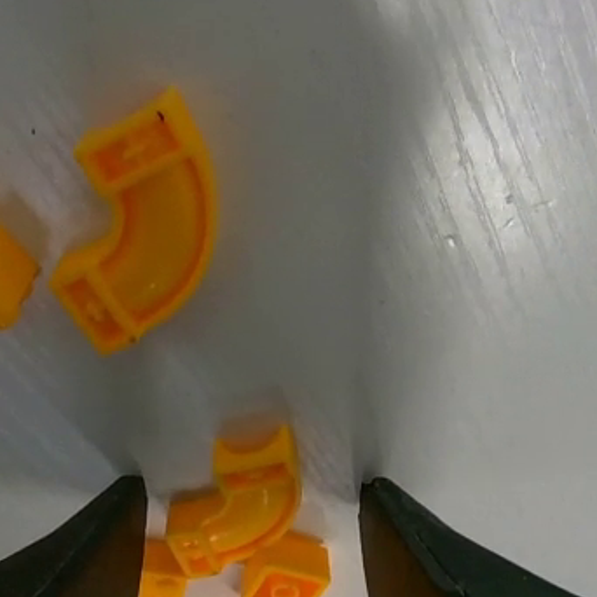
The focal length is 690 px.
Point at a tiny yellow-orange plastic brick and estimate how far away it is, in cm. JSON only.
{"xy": [288, 578], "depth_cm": 15.4}
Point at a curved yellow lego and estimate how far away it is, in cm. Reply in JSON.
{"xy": [121, 283], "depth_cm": 11.1}
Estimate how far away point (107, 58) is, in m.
0.095
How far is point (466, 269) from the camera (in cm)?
11.6
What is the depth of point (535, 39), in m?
0.094
